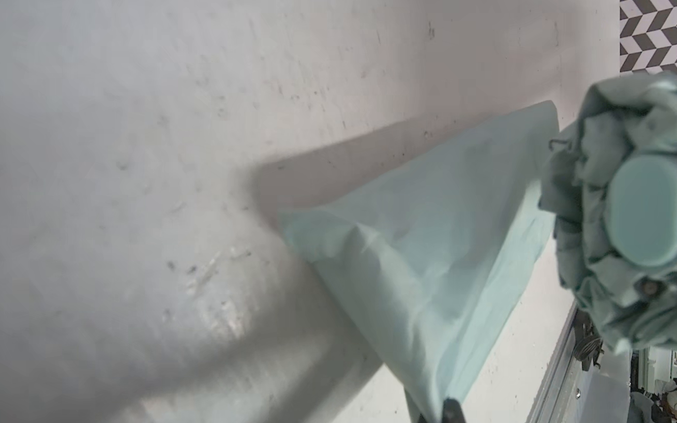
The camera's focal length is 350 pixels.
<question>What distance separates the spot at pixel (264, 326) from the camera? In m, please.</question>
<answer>0.09 m or so.</answer>
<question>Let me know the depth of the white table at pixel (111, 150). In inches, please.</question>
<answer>Around 3 in.</answer>
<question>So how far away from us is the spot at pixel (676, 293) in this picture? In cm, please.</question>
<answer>Approximately 7 cm.</answer>
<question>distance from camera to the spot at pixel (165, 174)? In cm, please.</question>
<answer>8 cm or so.</answer>
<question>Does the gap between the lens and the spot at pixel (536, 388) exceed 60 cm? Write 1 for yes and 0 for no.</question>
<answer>0</answer>
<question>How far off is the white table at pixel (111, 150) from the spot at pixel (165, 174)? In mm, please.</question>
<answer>About 9 mm.</answer>
